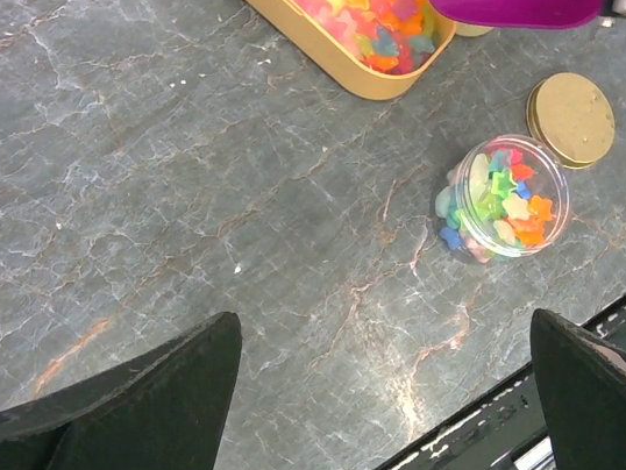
(1) Distance, please: fingertips to the gold lid at 568,109. Report lengths in cm. Leave out the unit.
Solution: 34.9
(2) fingertips—the purple scoop at 540,1 distance (cm)? Leave out the unit.
Solution: 23.5
(3) lateral offset of the jar at 503,199 from the gripper fingers (cm)? Leave out the unit. Positive means left.
Solution: -8.0
(4) How far does the TCP still need to travel forward to reach the level of the jar at 503,199 (cm)? Leave out the unit.
Solution: 16.6
